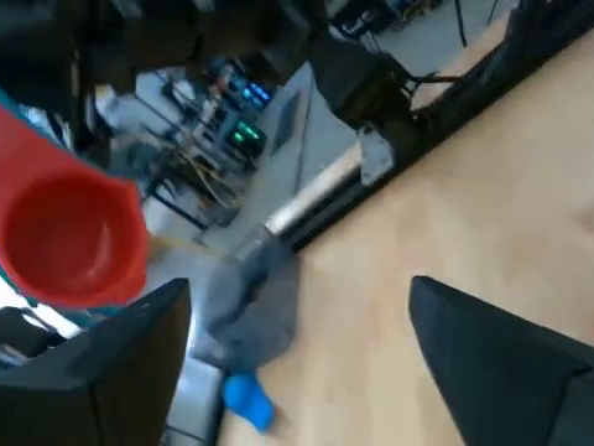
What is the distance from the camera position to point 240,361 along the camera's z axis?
0.526 m

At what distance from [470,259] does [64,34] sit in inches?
13.51

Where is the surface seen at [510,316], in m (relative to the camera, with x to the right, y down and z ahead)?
(0.042, 0.018, 0.082)

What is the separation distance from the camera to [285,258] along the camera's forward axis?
1.949 ft

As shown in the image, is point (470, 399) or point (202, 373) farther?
point (202, 373)

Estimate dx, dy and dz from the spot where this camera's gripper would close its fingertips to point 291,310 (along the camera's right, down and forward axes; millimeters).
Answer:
(-10, 96, 424)

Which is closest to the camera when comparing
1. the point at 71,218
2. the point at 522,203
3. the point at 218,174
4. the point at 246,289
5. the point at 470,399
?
the point at 470,399

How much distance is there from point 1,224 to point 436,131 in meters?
0.470

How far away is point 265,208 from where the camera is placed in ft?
12.177

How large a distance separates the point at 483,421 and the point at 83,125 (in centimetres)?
23.7

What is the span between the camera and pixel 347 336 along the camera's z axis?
1.421 ft

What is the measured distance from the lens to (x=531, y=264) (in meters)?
0.317

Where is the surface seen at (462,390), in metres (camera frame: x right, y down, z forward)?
(0.035, 0.036, 0.087)

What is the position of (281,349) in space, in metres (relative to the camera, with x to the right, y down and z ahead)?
(-0.020, 0.162, 0.510)

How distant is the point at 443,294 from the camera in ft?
0.306

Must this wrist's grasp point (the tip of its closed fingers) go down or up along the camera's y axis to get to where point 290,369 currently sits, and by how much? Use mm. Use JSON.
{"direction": "down", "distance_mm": 156}

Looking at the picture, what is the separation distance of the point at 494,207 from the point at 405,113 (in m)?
0.186

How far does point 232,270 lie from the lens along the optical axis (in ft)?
2.214

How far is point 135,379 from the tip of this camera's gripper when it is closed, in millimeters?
52

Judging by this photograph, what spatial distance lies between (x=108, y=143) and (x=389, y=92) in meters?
0.353

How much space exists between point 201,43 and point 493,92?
1.207ft

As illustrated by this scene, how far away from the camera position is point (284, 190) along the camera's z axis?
3.597 m

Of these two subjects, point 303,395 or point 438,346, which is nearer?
point 438,346

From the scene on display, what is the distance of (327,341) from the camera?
0.456 m

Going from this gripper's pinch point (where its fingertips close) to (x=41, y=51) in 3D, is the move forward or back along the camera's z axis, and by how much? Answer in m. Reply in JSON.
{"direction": "forward", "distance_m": 0.054}

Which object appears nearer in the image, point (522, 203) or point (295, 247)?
point (522, 203)

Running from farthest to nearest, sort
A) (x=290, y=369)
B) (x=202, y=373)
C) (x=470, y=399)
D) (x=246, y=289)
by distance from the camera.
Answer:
(x=246, y=289) → (x=202, y=373) → (x=290, y=369) → (x=470, y=399)
